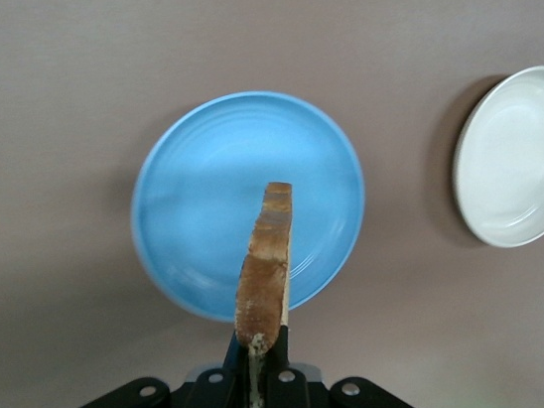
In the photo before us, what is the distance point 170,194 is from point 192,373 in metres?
0.171

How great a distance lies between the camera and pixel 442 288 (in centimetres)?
45.2

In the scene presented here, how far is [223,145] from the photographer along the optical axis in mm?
319

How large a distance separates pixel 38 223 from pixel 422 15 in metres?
0.379

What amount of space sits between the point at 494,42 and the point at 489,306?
1.053 ft

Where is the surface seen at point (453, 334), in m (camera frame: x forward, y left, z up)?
(0.478, -0.230, -0.165)

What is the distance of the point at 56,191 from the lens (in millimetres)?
296

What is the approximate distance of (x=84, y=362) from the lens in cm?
33.6

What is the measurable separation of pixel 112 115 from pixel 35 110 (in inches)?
2.02

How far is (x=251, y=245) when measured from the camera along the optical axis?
0.487 ft

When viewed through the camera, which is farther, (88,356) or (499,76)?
(499,76)

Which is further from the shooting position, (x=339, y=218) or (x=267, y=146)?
(x=339, y=218)

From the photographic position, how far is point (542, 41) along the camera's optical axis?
408 mm

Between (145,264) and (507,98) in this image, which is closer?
(145,264)

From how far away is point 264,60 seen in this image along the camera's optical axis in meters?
0.321

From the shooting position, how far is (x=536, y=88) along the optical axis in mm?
409

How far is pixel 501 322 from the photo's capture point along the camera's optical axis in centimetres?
50.3

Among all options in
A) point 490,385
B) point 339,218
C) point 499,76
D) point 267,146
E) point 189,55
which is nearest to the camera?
point 189,55

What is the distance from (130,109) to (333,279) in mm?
249

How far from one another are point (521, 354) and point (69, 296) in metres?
0.583

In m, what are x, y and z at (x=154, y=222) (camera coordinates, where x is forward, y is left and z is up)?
(0.312, 0.094, -0.015)

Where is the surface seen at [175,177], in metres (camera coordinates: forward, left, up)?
(0.309, 0.077, 0.021)

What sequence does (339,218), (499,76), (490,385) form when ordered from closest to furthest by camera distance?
1. (339,218)
2. (499,76)
3. (490,385)
